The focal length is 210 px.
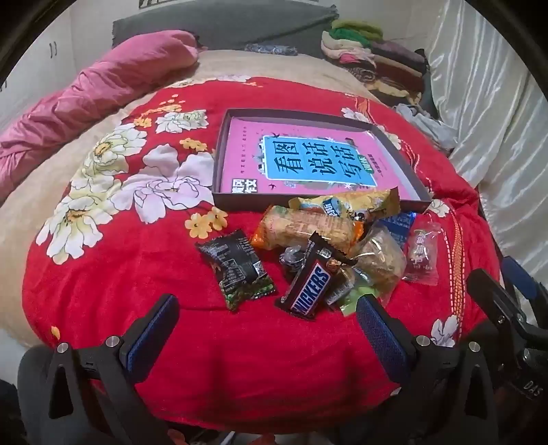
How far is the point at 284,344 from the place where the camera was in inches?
6.43

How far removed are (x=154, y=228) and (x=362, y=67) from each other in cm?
178.3

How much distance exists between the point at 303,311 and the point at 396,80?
1.947 m

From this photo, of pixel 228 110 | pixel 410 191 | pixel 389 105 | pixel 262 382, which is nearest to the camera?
pixel 262 382

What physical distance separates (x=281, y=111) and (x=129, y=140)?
0.278 metres

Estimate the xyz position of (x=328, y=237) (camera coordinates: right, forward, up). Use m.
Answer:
(0.048, 0.167, -0.002)

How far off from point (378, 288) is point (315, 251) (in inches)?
3.45

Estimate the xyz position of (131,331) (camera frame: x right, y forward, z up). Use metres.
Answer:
(-0.058, 0.068, -0.041)

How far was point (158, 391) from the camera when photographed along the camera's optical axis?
12.3cm

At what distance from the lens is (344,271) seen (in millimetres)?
173

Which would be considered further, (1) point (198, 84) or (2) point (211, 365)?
(1) point (198, 84)

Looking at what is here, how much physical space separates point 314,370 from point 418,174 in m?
0.357

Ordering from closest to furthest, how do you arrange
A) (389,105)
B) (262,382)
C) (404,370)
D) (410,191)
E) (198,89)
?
(404,370) → (262,382) → (410,191) → (198,89) → (389,105)

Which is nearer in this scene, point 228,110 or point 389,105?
point 228,110

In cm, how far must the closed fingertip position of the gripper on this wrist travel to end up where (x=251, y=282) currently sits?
4.7

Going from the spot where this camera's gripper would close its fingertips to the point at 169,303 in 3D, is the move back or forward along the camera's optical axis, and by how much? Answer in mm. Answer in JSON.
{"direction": "back", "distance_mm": 35}

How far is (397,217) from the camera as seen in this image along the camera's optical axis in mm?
210

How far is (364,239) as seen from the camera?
0.185 m

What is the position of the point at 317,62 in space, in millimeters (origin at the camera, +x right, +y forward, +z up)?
(337, 1096, 1212)

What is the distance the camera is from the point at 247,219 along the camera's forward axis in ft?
0.705

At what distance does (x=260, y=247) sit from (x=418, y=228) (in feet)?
0.650

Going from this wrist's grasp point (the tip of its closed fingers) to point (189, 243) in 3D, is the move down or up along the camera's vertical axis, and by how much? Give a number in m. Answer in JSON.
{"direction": "up", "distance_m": 0.026}

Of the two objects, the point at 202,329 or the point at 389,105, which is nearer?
the point at 202,329

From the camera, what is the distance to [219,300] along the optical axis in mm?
174

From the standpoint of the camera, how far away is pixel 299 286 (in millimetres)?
170

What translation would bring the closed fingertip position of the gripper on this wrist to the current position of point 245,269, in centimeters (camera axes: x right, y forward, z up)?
(-2.0, 4.4, 0.5)

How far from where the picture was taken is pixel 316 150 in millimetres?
317
